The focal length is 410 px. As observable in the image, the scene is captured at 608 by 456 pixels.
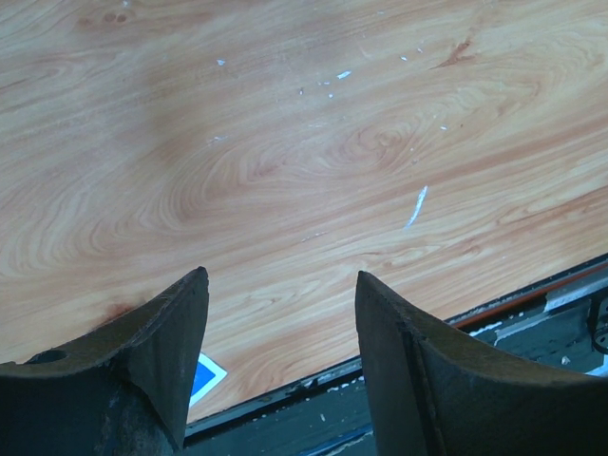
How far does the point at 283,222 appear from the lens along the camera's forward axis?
0.862 ft

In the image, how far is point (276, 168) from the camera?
9.73 inches

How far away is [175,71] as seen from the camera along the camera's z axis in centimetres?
20.9

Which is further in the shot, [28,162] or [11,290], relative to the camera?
[11,290]

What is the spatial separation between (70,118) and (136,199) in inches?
2.08

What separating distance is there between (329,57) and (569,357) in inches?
14.97

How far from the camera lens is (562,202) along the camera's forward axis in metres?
0.331

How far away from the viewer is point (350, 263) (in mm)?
292

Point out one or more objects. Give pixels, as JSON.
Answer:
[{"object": "blue packet", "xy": [204, 375]}]

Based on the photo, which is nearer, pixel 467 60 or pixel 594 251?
pixel 467 60

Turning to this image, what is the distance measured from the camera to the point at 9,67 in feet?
0.610

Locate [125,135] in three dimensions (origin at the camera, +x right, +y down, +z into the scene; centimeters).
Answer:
(-9.5, -4.9, 21.4)

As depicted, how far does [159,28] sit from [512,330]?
36.8 cm

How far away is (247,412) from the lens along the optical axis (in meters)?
0.323

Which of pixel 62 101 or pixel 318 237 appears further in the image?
pixel 318 237

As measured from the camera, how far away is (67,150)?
20.8 centimetres

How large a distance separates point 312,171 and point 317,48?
70mm

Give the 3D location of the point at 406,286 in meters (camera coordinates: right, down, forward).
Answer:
(0.077, 0.045, 0.316)
